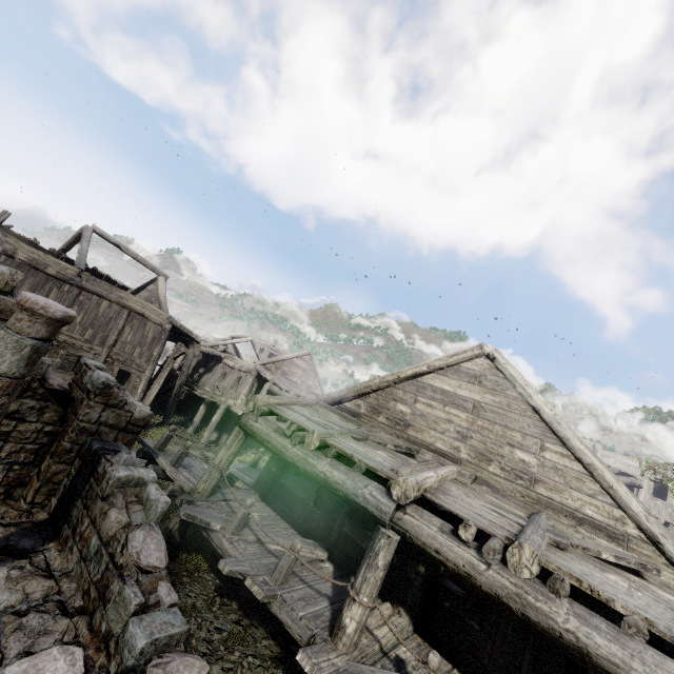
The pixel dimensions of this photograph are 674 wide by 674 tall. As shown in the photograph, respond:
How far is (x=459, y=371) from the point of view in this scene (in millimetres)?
8625

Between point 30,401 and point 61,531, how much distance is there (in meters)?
2.47

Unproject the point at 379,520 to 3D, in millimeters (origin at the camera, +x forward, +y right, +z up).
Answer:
(5672, 718, -3093)

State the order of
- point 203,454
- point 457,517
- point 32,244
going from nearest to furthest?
point 457,517 < point 203,454 < point 32,244

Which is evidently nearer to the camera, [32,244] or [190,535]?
[190,535]

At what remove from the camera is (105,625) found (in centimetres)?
484

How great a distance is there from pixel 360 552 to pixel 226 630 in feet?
9.84

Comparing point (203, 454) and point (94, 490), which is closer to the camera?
point (94, 490)

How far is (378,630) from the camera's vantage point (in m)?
5.86

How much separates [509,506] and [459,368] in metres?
3.23

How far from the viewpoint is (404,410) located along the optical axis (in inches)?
356

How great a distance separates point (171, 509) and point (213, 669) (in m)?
6.24

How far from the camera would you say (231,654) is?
5750 mm

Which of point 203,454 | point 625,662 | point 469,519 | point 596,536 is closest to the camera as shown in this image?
point 625,662

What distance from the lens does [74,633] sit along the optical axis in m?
4.73

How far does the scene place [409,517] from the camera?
18.4 feet

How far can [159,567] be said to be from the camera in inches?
211

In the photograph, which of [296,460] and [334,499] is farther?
[334,499]

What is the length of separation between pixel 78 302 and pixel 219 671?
16.7 m

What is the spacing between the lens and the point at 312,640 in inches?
202

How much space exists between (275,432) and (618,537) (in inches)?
268

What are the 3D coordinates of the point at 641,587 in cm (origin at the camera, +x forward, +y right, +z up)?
(497, 450, -369)

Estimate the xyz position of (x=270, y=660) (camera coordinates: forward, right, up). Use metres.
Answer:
(5.93, -1.18, -5.70)
